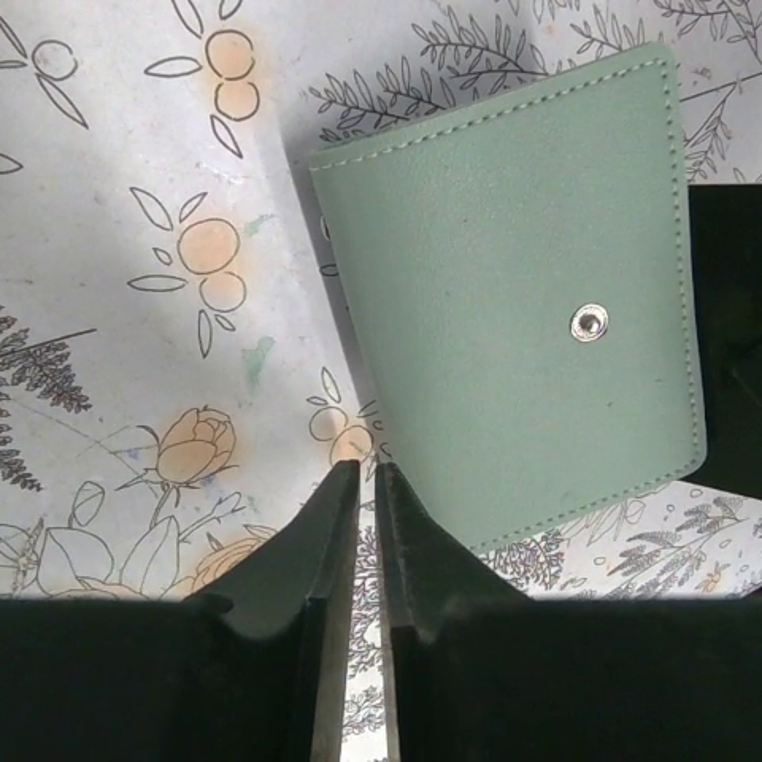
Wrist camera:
Prompt: Test: the wallet width greater than 3.3 centimetres?
Response: Yes

